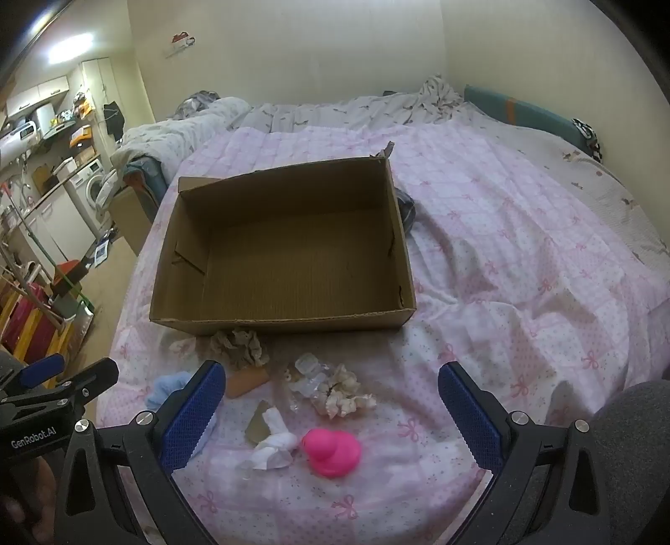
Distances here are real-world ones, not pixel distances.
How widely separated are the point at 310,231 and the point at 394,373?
0.23m

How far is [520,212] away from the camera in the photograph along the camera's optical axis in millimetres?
349

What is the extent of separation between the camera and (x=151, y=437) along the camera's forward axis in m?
0.05

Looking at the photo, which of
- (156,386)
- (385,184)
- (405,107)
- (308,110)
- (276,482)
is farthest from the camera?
(405,107)

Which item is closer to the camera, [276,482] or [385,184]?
[276,482]

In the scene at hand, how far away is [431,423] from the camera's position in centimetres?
20.9

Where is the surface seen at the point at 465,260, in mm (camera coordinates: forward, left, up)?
(332, -188, 44)

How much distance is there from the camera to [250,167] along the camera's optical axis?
69.3cm

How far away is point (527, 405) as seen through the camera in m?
0.17

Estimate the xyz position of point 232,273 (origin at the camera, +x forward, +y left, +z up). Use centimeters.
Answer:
(35.3, 14.6, 2.5)

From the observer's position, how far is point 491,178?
45.8cm

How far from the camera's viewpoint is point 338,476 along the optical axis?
0.18 meters

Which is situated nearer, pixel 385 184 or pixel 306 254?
pixel 385 184

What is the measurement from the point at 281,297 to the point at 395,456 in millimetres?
230

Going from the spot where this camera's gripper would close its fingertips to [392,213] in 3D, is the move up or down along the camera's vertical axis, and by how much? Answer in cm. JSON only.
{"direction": "up", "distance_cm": 11.7}

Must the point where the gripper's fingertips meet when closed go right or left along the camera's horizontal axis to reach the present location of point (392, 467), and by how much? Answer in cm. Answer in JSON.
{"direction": "right", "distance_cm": 5.2}

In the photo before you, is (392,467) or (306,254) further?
(306,254)

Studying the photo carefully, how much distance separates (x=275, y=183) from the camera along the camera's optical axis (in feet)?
0.98

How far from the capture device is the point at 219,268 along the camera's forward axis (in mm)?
359

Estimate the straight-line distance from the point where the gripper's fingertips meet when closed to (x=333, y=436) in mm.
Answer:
102

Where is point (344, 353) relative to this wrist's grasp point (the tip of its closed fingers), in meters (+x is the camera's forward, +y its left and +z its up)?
(0.137, -0.011, -0.030)

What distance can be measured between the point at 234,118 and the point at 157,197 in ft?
2.13

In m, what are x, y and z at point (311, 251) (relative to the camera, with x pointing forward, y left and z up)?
(0.348, 0.030, 0.053)

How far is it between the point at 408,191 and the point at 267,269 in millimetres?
313

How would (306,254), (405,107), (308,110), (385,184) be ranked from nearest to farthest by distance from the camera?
(385,184) → (306,254) → (308,110) → (405,107)

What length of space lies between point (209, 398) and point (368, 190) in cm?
30.3
